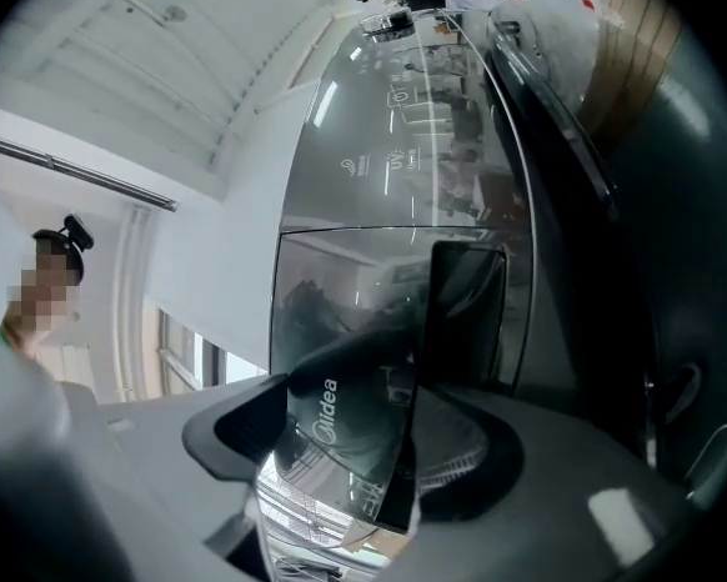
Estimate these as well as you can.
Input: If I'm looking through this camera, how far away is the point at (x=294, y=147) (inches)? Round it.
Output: Roughly 42 in from the viewpoint.
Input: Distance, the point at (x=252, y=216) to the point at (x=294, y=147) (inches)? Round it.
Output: Roughly 22 in.
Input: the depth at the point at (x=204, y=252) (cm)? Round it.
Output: 131 cm.
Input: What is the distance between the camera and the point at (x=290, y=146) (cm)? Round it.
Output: The camera is 109 cm from the point at (x=290, y=146).
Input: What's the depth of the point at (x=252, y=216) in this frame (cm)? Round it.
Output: About 113 cm.
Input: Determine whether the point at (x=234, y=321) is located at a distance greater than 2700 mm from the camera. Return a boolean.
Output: False
